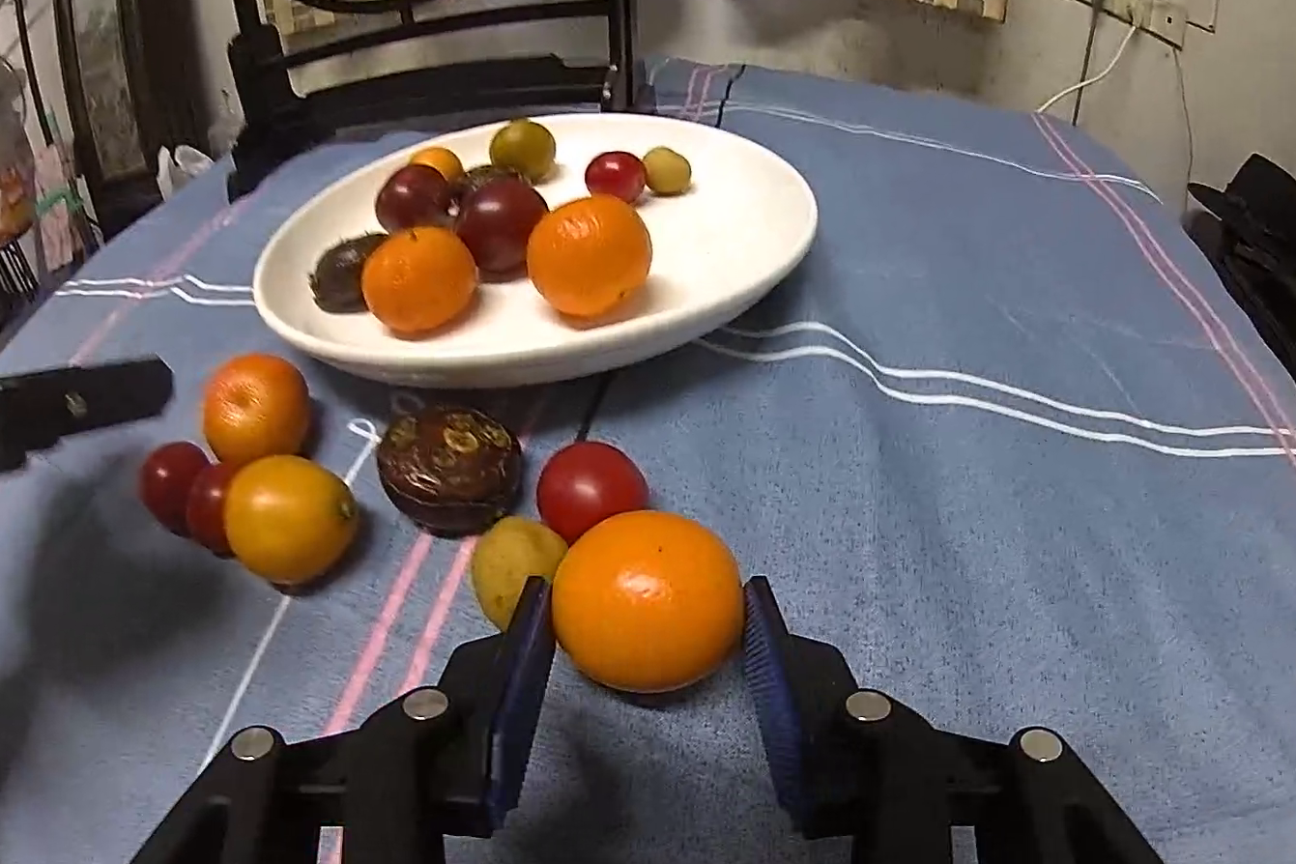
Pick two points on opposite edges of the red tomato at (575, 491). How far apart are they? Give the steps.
True size ≈ 2.7 cm
Edges: (538, 510), (634, 463)
Size in the image = √((634 − 538)² + (510 − 463)²) = 107 px
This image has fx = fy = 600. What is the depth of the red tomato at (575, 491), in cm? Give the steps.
Depth = focal length × true size ÷ size in the image = 600 × 2.7 ÷ 107 = 15.1 cm
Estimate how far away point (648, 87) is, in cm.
42.3
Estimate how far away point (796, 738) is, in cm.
7.3
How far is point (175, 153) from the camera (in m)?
0.833
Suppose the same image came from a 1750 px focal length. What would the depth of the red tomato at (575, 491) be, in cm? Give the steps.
Depth = focal length × true size ÷ size in the image = 1750 × 2.7 ÷ 107 = 44.2 cm
